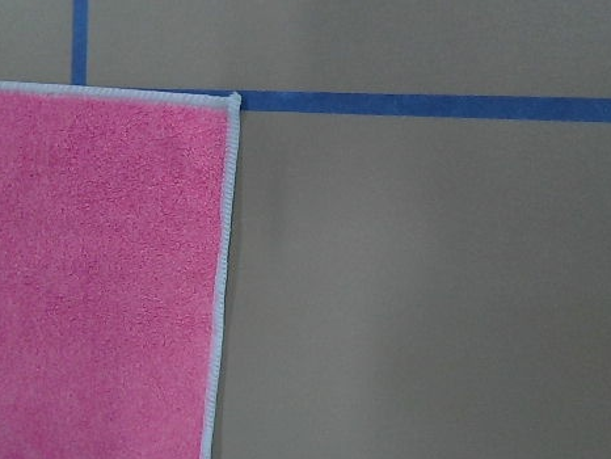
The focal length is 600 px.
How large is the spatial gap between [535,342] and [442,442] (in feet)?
0.21

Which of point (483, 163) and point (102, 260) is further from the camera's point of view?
point (102, 260)

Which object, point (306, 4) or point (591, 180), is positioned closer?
point (591, 180)

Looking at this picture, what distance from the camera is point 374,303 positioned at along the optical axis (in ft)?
0.95

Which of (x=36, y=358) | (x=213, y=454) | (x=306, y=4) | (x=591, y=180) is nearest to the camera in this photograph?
(x=591, y=180)

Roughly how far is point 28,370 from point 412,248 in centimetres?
24.2

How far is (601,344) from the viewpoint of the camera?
255 millimetres

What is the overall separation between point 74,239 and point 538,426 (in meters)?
0.26

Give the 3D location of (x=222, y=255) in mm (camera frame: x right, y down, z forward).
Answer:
(-43, 13, 316)

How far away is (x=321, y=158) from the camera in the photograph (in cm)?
29.8

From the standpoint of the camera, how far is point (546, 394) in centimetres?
26.4

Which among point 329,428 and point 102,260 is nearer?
point 329,428

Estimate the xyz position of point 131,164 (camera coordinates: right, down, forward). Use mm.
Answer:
(-94, -35, 335)

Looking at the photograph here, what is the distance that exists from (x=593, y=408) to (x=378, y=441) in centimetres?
10.0

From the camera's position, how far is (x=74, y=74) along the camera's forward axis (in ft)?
1.15

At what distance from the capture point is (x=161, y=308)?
0.33 m

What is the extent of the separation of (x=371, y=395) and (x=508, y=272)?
0.09 m

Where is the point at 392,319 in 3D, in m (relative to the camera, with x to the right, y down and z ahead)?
(0.042, 0.043, 0.288)

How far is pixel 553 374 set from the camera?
26.3 centimetres

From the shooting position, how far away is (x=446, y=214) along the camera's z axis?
27.7cm

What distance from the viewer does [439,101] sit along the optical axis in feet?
0.91

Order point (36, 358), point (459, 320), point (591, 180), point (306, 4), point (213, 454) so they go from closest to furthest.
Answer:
1. point (591, 180)
2. point (459, 320)
3. point (306, 4)
4. point (213, 454)
5. point (36, 358)

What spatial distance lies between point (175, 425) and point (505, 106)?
0.771 ft
